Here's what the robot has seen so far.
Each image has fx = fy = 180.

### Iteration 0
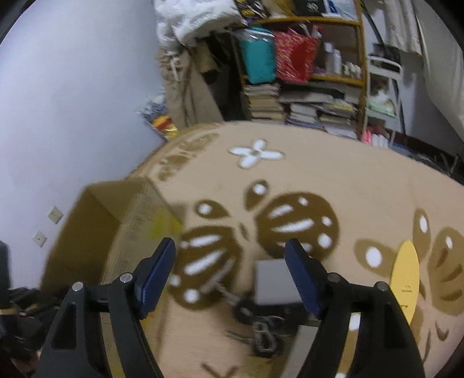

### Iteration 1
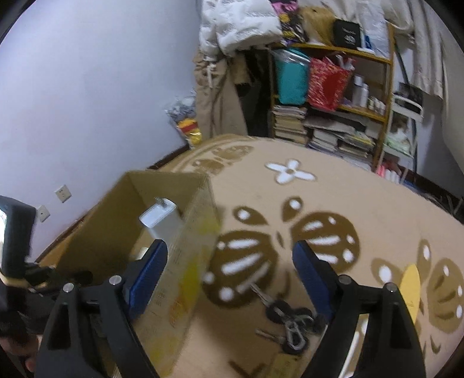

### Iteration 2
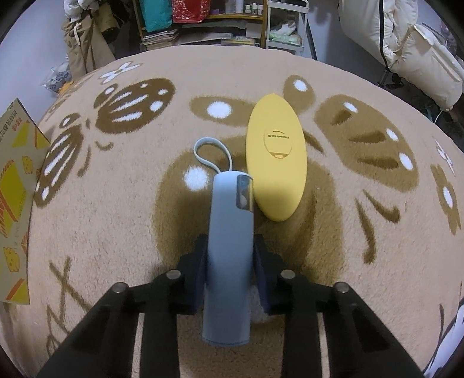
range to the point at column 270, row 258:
0.092 metres
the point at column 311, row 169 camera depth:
0.147 metres
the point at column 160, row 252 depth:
0.116 metres
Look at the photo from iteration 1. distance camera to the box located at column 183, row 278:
0.163 metres
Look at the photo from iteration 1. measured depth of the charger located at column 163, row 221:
0.236 metres
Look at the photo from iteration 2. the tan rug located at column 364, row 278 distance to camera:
0.103 metres
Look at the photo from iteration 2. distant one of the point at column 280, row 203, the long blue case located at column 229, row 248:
The point at column 280, row 203
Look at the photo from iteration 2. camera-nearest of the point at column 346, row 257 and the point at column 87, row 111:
The point at column 346, row 257
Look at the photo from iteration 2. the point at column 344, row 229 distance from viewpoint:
0.123 metres
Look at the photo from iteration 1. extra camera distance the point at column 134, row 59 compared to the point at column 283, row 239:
0.524 metres
